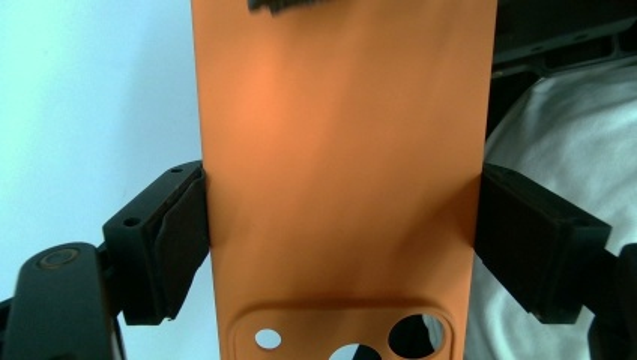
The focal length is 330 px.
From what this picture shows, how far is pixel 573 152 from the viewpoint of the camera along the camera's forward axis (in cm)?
23.5

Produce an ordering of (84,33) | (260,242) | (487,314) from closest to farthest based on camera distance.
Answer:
(260,242)
(84,33)
(487,314)

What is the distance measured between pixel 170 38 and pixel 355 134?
17.1cm

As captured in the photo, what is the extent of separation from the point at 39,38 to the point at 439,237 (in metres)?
0.236

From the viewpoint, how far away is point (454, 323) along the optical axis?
0.090 m

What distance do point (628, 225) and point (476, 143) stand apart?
0.207 m

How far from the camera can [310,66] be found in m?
0.074

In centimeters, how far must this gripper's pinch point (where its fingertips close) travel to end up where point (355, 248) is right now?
3.2

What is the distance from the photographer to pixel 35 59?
0.611 feet

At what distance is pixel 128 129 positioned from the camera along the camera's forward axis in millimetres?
202

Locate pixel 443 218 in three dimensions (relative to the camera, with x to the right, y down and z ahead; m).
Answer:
(0.032, 0.010, 0.083)

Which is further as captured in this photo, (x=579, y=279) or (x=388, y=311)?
(x=388, y=311)

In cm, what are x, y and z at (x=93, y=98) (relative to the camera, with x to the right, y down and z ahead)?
(-13.6, -5.0, 19.5)

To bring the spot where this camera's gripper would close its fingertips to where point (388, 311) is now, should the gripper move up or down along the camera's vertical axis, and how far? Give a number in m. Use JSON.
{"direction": "down", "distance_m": 0.034}

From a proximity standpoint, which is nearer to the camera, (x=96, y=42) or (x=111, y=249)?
(x=111, y=249)

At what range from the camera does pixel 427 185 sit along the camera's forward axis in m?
0.080

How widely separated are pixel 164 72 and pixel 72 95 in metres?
0.055

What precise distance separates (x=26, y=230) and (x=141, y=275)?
0.206m

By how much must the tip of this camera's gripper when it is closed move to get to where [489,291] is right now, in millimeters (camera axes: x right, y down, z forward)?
(126, 87, 147)

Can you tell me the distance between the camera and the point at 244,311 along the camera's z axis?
87mm

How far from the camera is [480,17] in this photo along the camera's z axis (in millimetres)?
73

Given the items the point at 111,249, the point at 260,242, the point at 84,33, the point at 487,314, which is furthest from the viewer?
the point at 487,314

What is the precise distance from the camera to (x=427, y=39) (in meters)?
0.073

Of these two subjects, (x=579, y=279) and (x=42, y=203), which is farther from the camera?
(x=42, y=203)

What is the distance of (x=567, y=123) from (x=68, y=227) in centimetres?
35.8

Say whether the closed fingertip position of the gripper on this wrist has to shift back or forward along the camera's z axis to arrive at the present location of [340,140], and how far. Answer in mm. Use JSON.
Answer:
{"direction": "back", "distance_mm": 34}

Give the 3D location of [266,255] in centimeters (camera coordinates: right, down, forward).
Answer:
(-1.3, 1.9, 8.4)
